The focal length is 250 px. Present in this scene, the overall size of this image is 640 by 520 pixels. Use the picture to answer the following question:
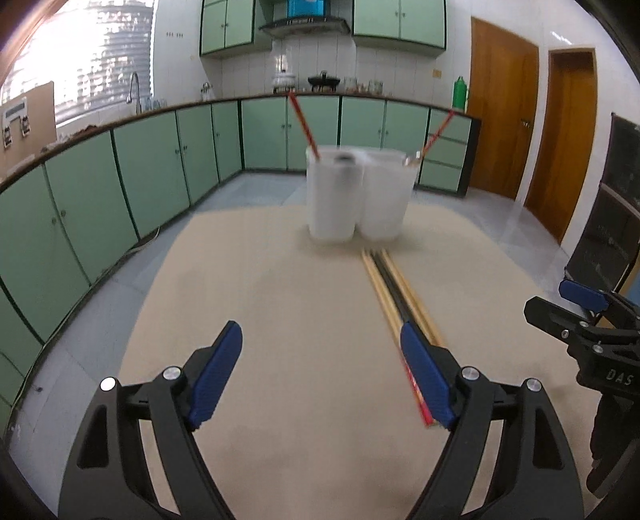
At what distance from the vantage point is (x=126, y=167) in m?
0.92

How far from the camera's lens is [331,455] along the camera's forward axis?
0.434 ft

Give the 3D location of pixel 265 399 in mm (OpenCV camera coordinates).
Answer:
(-45, 106, 167)

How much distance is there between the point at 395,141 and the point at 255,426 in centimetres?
207.4

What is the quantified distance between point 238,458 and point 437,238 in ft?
1.26

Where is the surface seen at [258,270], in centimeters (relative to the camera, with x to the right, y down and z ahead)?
(-7.8, 1.0, 29.2)

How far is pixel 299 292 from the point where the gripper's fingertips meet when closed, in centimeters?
13.6

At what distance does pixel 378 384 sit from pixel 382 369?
0.047 ft

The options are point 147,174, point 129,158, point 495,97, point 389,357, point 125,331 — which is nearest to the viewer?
point 389,357

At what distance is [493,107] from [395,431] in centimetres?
290.8

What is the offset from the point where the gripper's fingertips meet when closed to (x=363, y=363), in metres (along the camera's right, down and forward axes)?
(0.035, 0.052, 0.065)

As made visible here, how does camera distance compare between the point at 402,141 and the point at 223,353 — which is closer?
the point at 223,353

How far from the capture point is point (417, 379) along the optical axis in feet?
0.29

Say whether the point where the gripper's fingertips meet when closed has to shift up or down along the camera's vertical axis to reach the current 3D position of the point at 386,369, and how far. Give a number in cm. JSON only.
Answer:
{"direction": "down", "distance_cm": 5.6}

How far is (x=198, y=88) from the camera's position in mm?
1782

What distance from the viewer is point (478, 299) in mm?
256

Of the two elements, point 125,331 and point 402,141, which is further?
point 402,141

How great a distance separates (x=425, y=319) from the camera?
233 mm

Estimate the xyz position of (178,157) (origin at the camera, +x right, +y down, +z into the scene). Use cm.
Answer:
(-92.3, -67.5, 127.9)

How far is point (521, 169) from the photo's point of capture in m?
1.99

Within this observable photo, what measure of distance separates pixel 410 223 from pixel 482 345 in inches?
9.83

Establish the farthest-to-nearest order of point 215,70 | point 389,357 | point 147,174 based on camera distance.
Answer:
point 215,70 > point 147,174 > point 389,357

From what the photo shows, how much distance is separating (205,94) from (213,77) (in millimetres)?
380

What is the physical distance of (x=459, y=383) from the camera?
2.64 inches

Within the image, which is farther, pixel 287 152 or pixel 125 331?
pixel 287 152

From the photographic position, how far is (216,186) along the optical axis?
1939mm

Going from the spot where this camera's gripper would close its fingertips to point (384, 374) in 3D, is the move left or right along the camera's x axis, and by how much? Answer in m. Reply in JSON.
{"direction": "right", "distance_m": 0.052}
